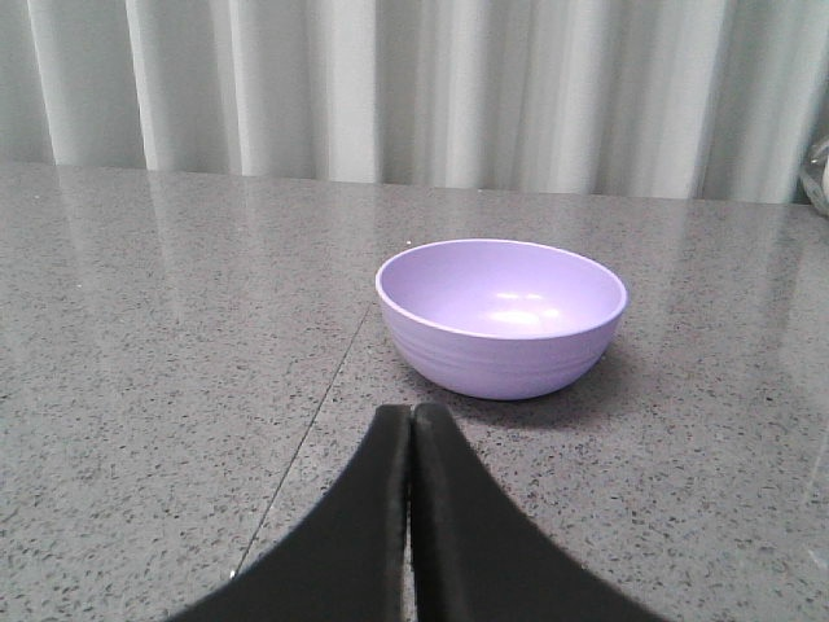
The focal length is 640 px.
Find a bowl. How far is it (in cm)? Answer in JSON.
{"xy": [496, 318], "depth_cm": 39.9}
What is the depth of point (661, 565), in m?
0.246
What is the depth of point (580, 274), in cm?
37.9
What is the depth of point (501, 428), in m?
0.323
